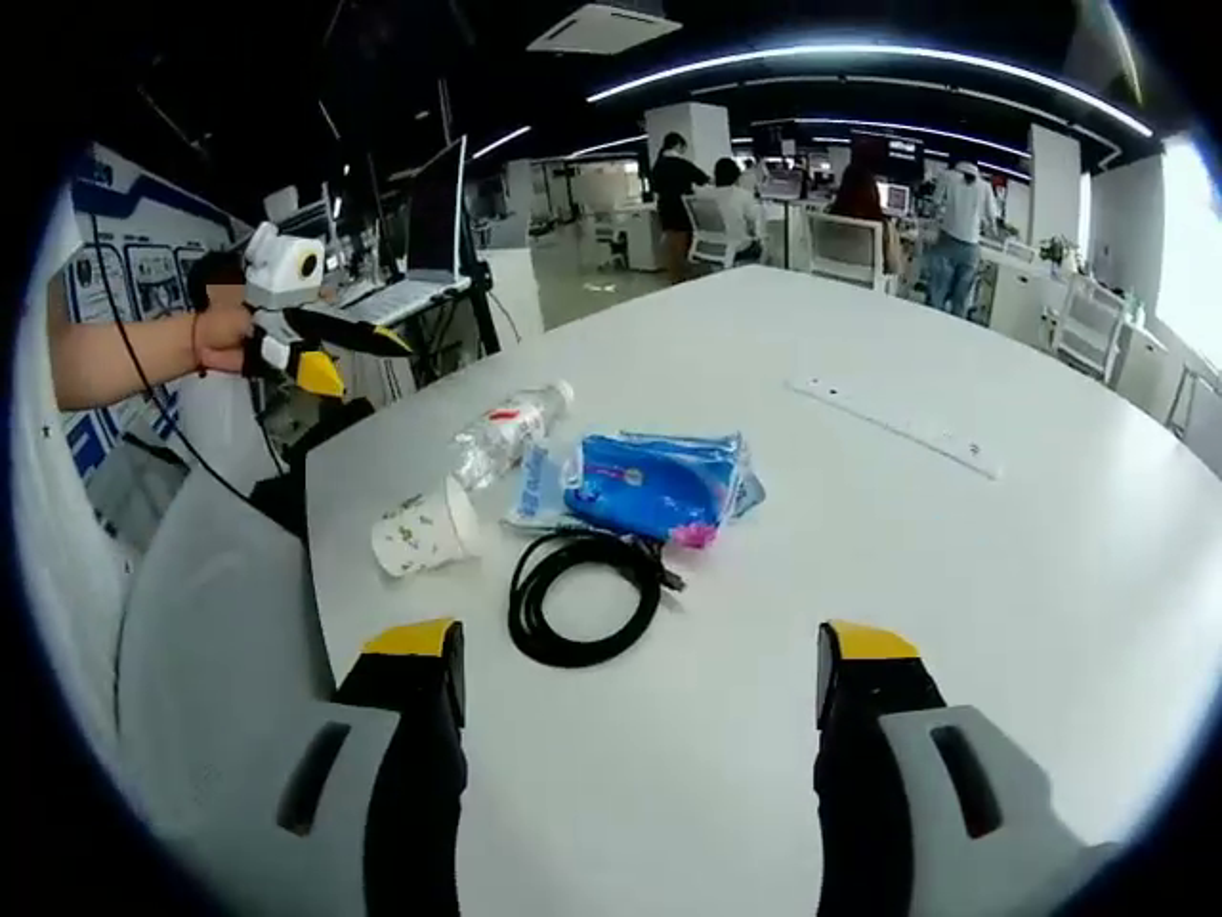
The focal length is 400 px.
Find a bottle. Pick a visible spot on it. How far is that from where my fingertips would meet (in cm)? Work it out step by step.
Where the fingertips would meet: pixel (664, 611), depth ≈ 12.8 cm
Bottle: pixel (489, 444), depth ≈ 37.5 cm
Ahead = object depth − fingertip depth = 37.5 − 12.8 = 24.7 cm
Right of the fingertips ≈ -14.8 cm
Down from the fingertips ≈ -5.8 cm
Straight-line distance = √(ahead² + right² + down²) = √(24.7² + (-14.8)² + (-5.8)²) = 29.4 cm
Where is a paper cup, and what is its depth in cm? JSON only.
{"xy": [430, 530], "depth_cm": 27.4}
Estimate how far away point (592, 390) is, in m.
0.518
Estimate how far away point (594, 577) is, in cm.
28.7
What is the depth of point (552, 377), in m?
0.567
